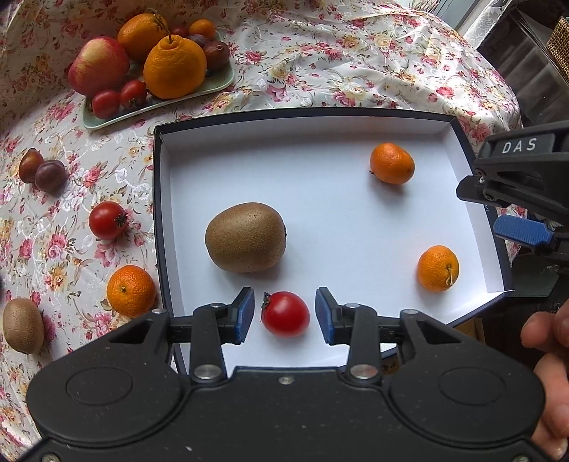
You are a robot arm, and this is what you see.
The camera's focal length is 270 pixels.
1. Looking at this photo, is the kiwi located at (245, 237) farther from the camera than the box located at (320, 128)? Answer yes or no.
No.
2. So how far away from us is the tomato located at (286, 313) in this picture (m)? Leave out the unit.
0.181
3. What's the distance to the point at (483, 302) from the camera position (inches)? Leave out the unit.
8.7
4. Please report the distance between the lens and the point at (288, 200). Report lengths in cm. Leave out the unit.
23.0
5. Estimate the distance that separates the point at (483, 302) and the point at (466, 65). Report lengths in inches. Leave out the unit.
14.3
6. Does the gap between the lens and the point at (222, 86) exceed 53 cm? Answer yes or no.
No.
